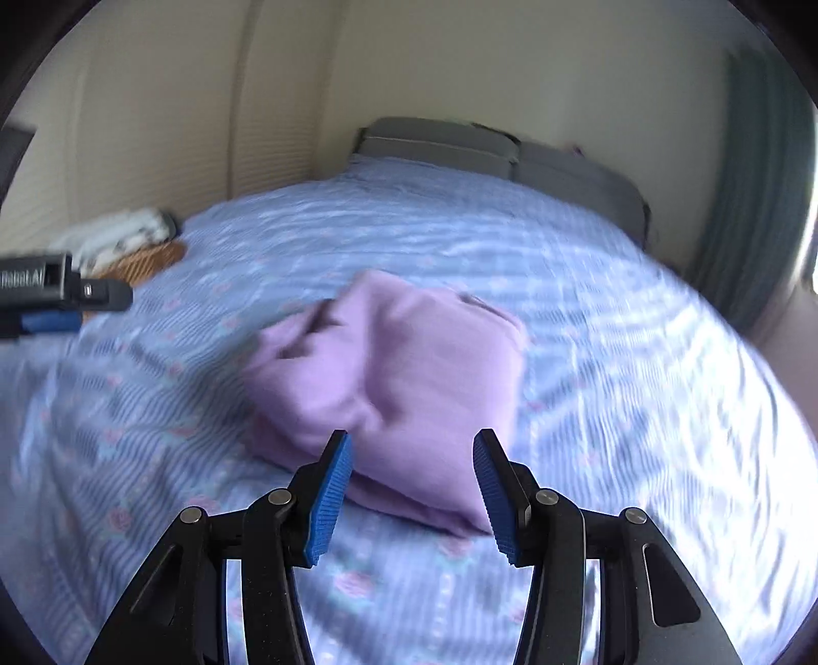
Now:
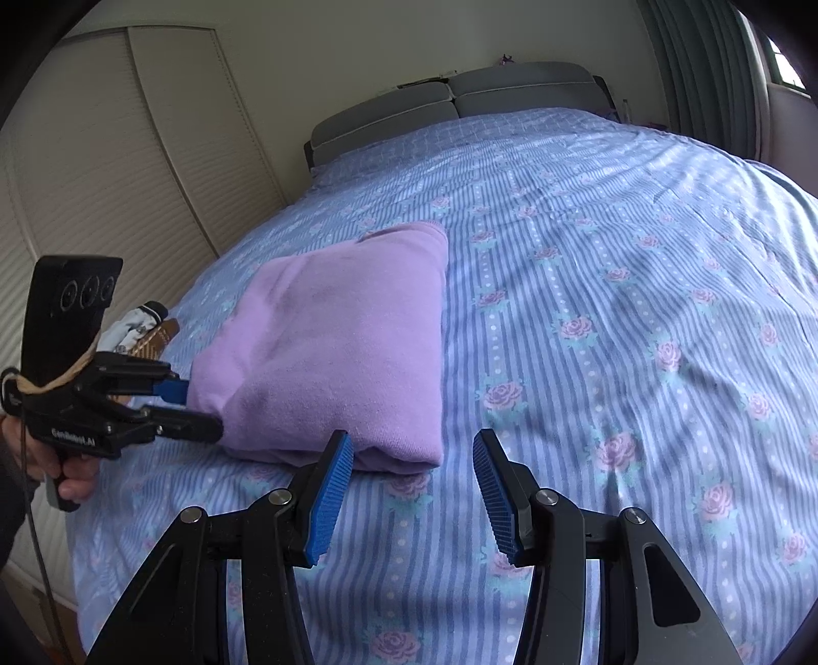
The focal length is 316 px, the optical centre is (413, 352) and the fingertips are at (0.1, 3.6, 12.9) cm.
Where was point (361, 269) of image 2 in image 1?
[478, 343]
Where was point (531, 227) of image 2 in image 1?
[573, 352]
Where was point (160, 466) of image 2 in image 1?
[149, 425]
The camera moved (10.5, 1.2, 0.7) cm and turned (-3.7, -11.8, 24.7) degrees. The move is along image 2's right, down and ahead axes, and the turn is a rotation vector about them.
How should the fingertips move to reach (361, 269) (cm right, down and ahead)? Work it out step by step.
Same point in image 1: (478, 343)
Lens distortion: small
Corrected for the turn = (478, 343) rotated by (3.7, 11.8, -24.7) degrees = (533, 279)
Shift in x = 533 - 361 = 172 px
Pixels from centre = 533 - 413 = 120 px
Depth = (focal length · move right - pixels from centre · move ahead) / shift = (316 · 10.5 - 120 · 0.7) / 172 = (3318 - 84) / 172 = 3234 / 172 = 18.8 cm
Right of the camera ≈ -3.2 cm
Down from the camera ≈ -5.1 cm
From the fingertips = (right, down, depth) - fingertips = (-3.2, -5.1, 18.8) - (0.1, 3.6, 12.9) = (-3.3, -8.7, 5.9) cm
Between the fingers? no
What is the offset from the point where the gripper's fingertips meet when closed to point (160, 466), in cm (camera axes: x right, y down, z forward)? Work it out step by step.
Same point in image 1: (149, 425)
Lens distortion: too large to triangulate
Estimated depth ≈ 20.3 cm
Right of the camera ≈ -22.9 cm
Down from the camera ≈ 10.4 cm
From the fingertips = (right, down, depth) - fingertips = (-22.9, 10.4, 20.3) - (0.1, 3.6, 12.9) = (-23.0, 6.8, 7.4) cm
Between the fingers? no
